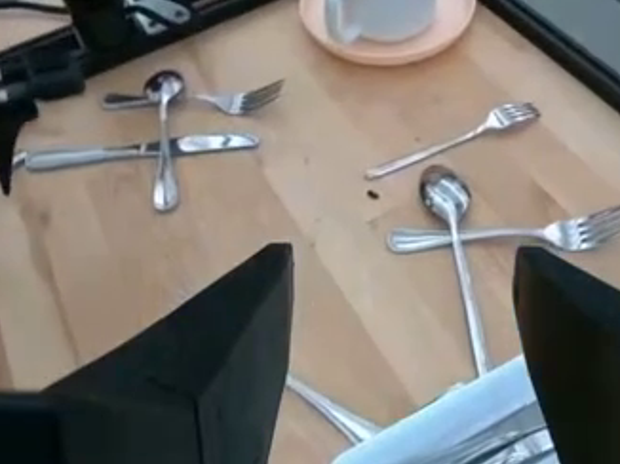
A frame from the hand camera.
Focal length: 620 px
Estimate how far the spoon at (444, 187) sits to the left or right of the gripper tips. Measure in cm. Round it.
7 cm right

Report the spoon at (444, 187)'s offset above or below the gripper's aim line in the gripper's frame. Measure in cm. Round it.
15 cm down

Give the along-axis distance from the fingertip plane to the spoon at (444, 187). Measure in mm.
373 mm

